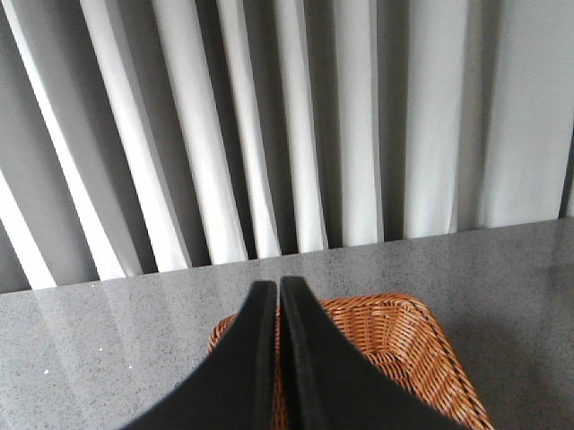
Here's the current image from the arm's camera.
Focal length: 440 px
### does the spot at (230, 399) sit further than 30 mm away from the lens
Yes or no?
Yes

### depth from camera for the spot at (256, 325)
Measure in mm. Roughly is fine.
86 mm

### What is the distance between the camera and the spot at (171, 291)? Measure in mm. Roughly is fine.
682 mm

### Camera distance of the spot at (406, 116)? Measure in mm. Roughly is fine.
671 mm

### Depth to the spot at (370, 186), please. Measure in mm. Roughly is fine.
694 mm

### How far is the spot at (132, 232) from me, looking through this camera? Measure in mm. Roughly is fine.
723 mm

### depth of the spot at (358, 211)
Measure in mm. Roughly is fine.
720 mm

